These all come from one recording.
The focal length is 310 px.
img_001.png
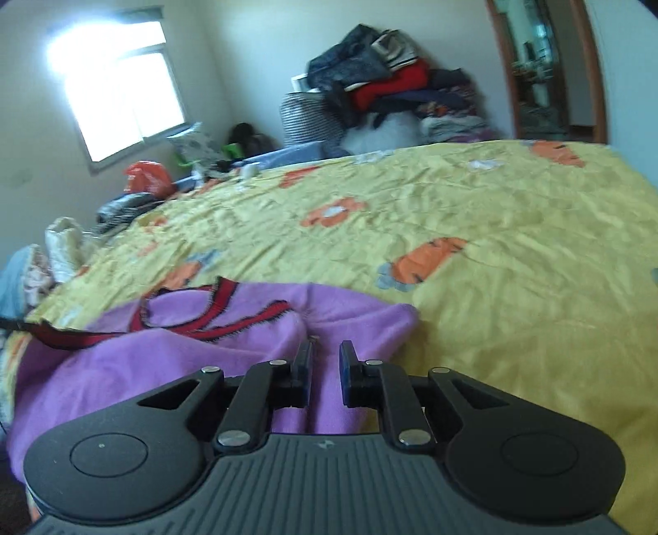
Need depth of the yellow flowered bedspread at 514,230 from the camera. about 0.9ft
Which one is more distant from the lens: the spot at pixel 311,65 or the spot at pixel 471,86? the spot at pixel 311,65
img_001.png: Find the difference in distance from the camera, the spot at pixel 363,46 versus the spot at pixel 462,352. about 4.7ft
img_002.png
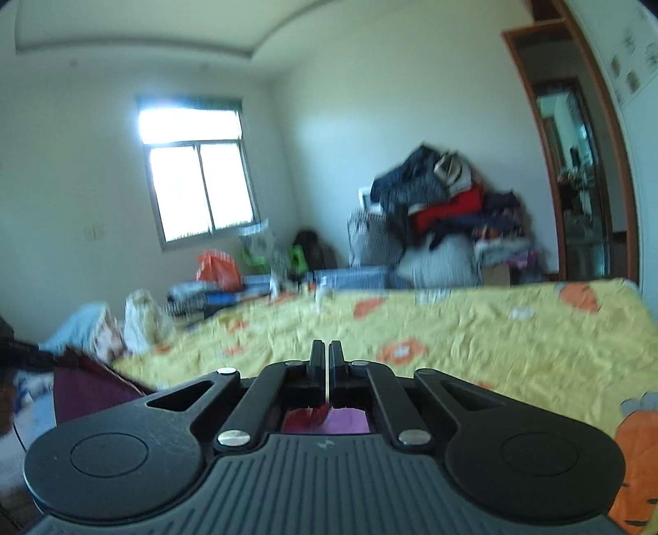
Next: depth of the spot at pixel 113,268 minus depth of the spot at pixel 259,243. about -2.8ft
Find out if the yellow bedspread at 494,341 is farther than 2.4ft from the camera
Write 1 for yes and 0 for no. 0
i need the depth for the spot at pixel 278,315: about 3.3ft
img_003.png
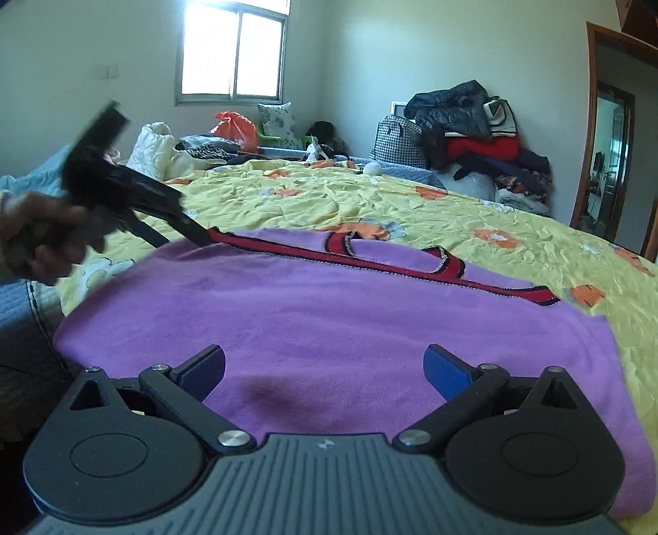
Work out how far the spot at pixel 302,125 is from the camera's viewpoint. about 9.7ft
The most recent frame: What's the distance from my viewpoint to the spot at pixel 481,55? about 6.0ft
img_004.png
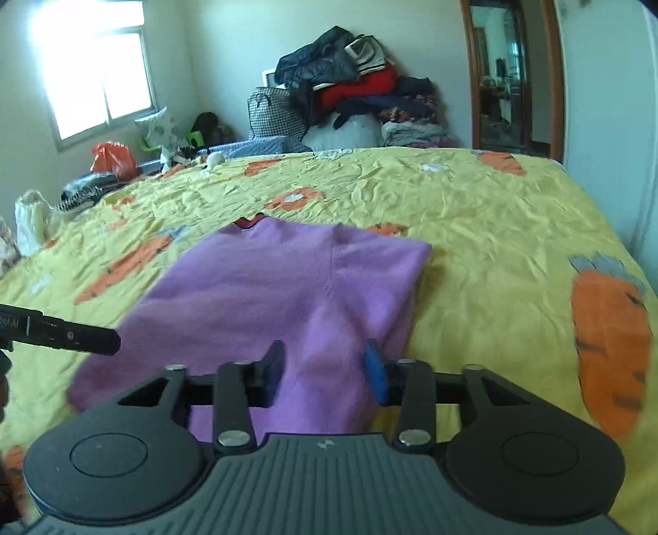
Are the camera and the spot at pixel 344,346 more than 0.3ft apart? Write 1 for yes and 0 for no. 1
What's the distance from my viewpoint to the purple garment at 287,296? about 0.8ft
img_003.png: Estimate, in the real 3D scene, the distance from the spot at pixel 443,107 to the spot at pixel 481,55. about 2.4ft
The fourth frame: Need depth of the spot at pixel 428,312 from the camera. about 0.8ft
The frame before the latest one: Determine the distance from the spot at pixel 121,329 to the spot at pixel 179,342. about 0.2ft
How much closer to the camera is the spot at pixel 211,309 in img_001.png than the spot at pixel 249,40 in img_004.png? 6.2ft
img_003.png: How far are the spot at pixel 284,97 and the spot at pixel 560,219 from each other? about 9.0ft
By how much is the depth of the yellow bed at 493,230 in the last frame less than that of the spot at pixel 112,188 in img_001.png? 5.5ft
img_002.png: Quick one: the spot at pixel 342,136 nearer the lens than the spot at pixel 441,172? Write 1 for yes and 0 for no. 0
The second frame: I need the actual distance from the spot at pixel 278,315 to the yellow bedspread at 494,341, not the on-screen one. about 2.3ft
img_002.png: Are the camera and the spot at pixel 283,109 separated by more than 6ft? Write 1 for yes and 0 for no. 1
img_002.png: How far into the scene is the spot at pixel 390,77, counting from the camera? about 7.8ft
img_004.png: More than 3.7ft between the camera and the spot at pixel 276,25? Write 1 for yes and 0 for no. 1
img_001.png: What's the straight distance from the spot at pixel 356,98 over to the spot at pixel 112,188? about 6.6ft
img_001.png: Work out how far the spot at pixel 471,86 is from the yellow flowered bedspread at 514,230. about 6.7ft
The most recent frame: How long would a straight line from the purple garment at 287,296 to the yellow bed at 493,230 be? about 0.8ft
